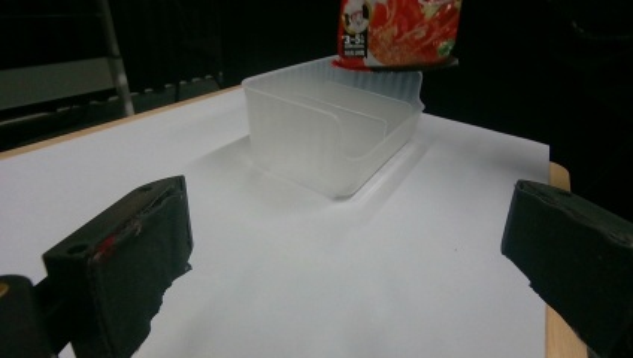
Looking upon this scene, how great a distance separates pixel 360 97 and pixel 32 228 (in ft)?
1.270

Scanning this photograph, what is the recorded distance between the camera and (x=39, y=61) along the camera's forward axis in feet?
5.228

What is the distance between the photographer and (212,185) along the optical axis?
0.333 m

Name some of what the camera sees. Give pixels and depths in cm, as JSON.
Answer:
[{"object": "box", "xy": [329, 130], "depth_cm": 28.5}]

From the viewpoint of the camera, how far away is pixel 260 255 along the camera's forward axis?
0.847 ft

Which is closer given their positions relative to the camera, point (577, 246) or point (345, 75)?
point (577, 246)

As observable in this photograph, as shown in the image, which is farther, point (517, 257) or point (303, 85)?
point (303, 85)

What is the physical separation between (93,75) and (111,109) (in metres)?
0.500

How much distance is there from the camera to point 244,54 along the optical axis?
5.209ft

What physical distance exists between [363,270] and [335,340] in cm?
6.4

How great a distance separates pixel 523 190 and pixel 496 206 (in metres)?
0.293

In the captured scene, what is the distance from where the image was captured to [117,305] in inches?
2.40

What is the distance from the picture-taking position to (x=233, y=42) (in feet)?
5.062

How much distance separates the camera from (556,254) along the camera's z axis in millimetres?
76

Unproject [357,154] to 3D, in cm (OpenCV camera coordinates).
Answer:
(4.7, -2.9, 37.9)

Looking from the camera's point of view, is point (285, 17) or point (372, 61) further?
point (285, 17)

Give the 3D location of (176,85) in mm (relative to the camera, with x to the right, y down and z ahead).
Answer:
(-1064, -714, 2456)

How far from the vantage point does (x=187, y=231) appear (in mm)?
87
